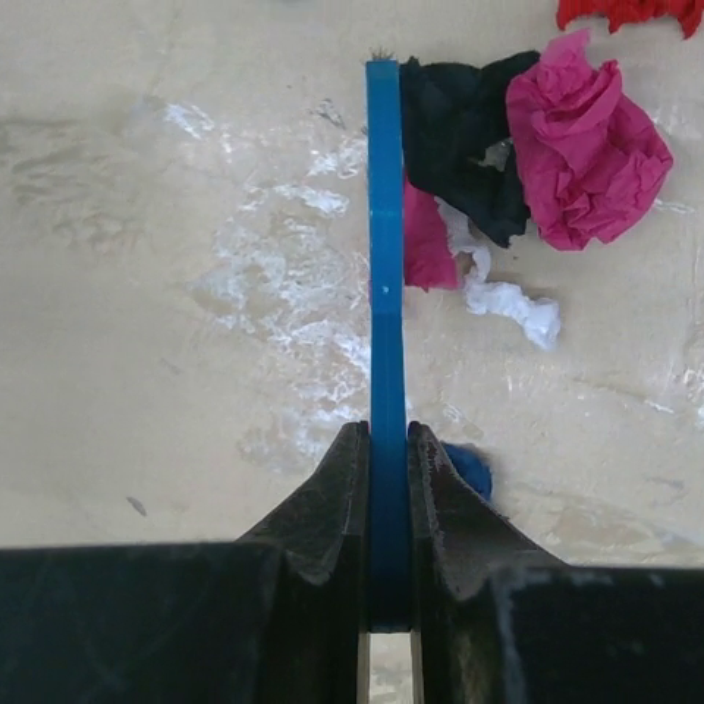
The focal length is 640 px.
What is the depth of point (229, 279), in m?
0.300
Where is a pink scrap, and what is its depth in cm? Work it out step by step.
Location: (588, 145)
Opposite edges: (530, 69), (626, 229)
Span in pixels = sqrt((626 - 530)**2 + (229 - 69)**2) = 187 px
True span ~ 6.7 cm
Depth = focal length * true span / span in pixels = 640 * 6.7 / 187 = 22.9 cm
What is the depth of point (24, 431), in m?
0.358
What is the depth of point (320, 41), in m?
0.258
